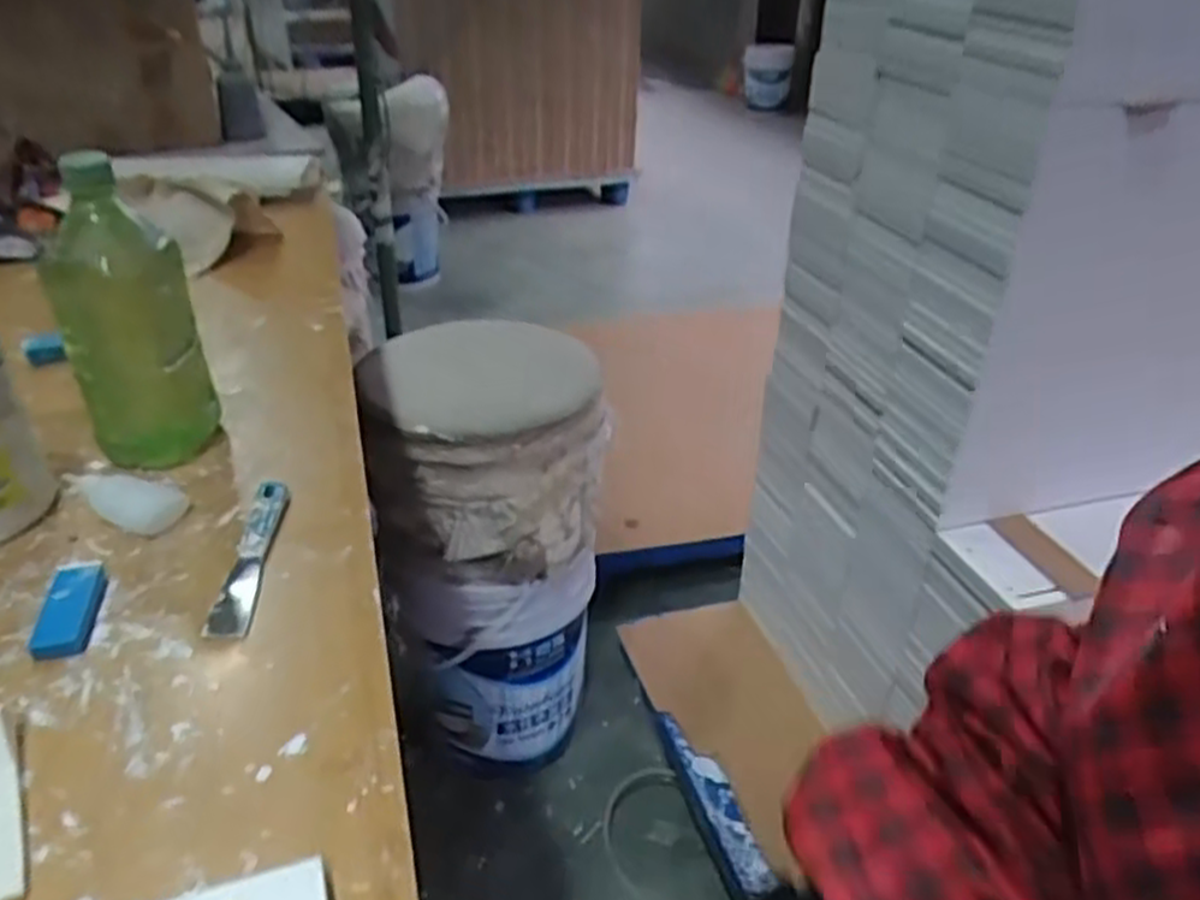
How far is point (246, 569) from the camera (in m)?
0.567
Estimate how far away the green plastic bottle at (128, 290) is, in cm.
63.4
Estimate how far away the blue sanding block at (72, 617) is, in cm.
53.4
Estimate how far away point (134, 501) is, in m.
0.607
